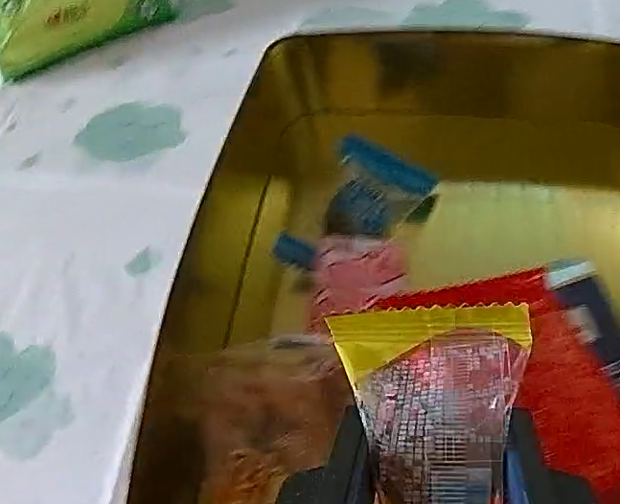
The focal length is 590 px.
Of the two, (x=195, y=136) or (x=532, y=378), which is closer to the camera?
(x=532, y=378)

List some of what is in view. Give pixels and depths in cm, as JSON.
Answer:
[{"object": "yellow-edged snack packet", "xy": [432, 390], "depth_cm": 10.8}, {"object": "red packet", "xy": [586, 400], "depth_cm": 14.6}, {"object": "brownish bag", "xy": [261, 429], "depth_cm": 16.5}, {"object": "green tissue pack", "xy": [84, 2], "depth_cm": 33.9}, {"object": "pink packet", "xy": [356, 269], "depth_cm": 19.0}, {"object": "blue-wrapped sweet", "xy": [379, 185], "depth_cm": 22.4}]

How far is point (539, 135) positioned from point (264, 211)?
0.417ft

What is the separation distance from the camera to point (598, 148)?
0.241 m

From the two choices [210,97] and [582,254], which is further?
[210,97]

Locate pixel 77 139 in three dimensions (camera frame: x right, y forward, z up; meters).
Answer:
(-0.134, 0.313, 0.063)

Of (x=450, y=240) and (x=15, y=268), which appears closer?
(x=450, y=240)

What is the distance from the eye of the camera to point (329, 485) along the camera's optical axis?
0.292 ft

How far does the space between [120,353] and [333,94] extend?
14.5 centimetres

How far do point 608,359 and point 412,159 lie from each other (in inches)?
4.90

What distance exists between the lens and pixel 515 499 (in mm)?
85

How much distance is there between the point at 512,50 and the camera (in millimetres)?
225

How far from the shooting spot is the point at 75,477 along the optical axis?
20.1cm

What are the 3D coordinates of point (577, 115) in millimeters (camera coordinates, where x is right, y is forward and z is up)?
(118, 243, 63)

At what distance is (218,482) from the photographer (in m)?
0.159

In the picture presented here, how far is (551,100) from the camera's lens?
0.789 feet

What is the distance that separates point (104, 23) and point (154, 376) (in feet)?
0.912

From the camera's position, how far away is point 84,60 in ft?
1.186
